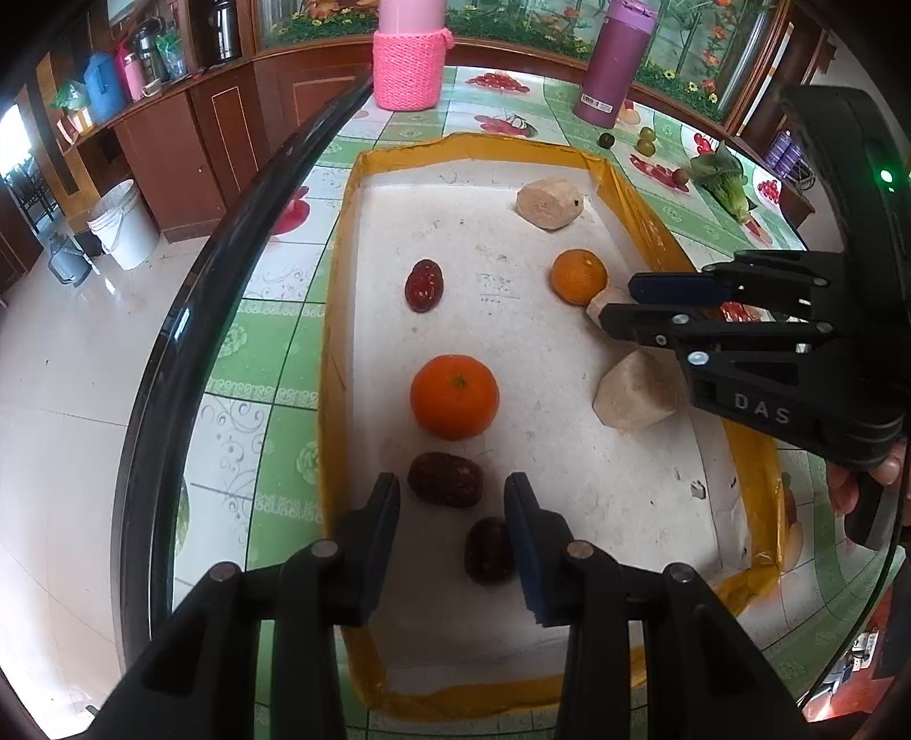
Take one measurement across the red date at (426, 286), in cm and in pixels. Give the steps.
Real size ≈ 2.0 cm
Edge pixels: (404, 286), (443, 286)
Apparent size = 443 - 404 = 39 px
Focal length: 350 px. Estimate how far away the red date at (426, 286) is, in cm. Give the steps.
Distance = focal length * real size / apparent size = 350 * 2.0 / 39 = 17.9 cm
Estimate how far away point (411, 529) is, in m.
0.13
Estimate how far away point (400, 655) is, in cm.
10.8
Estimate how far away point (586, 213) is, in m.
0.23
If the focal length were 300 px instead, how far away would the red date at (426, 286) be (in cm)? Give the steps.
Distance = focal length * real size / apparent size = 300 * 2.0 / 39 = 15.4 cm
